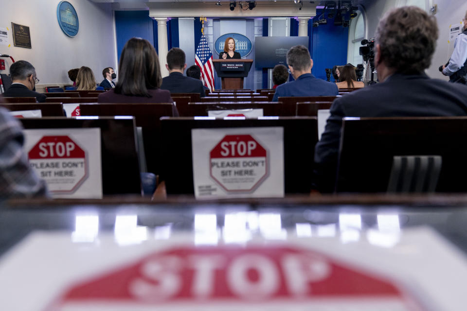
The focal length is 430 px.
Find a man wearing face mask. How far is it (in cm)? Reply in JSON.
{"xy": [23, 81], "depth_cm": 430.8}
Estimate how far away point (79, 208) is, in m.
1.622
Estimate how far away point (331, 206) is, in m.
1.611
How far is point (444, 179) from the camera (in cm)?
214.0
